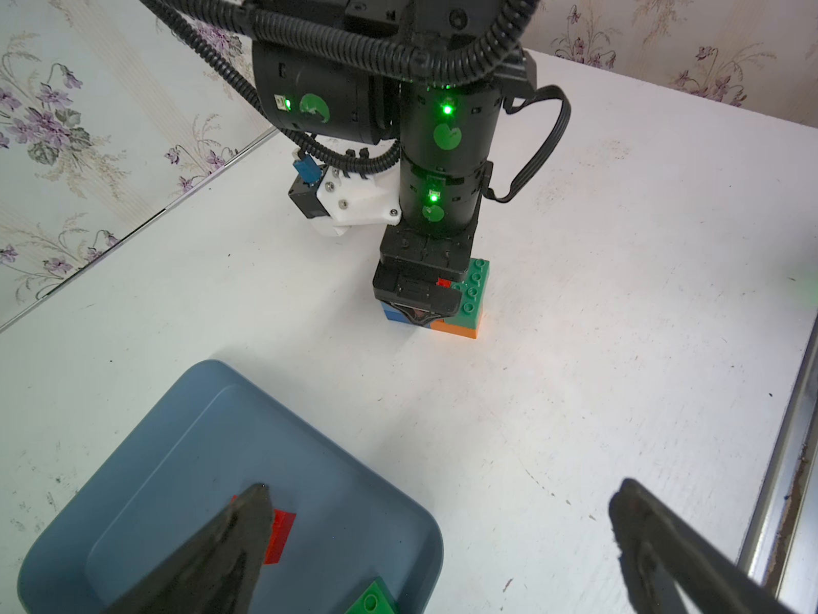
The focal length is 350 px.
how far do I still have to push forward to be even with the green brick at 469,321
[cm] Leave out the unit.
21.4
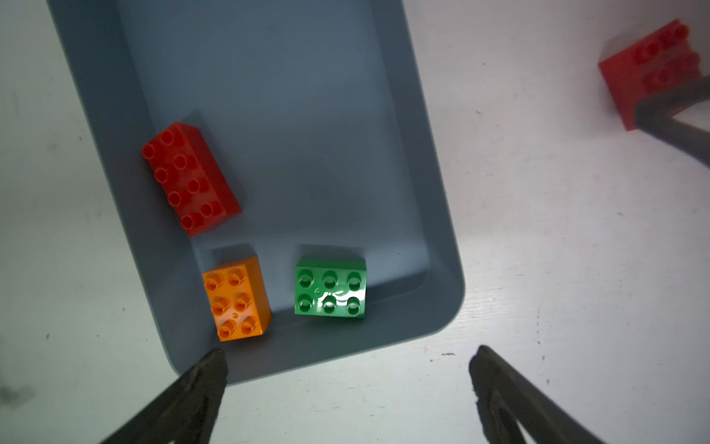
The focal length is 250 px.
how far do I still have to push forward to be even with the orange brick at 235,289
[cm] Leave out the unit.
6.9
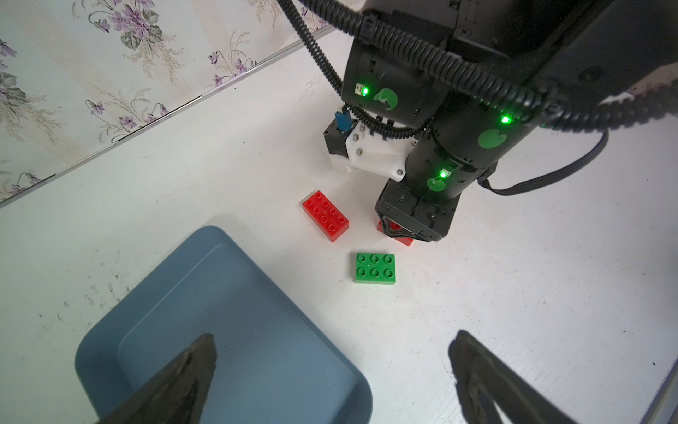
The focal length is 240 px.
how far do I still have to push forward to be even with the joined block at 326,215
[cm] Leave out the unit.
22.3
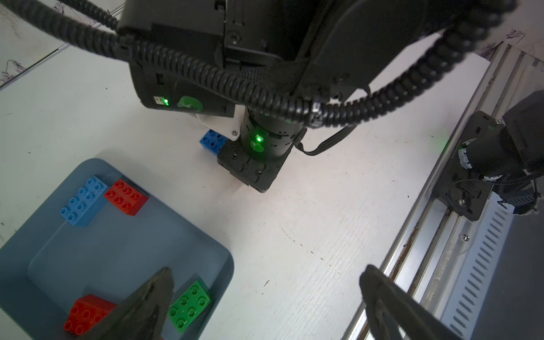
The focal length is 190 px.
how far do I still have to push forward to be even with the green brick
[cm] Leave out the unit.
8.4
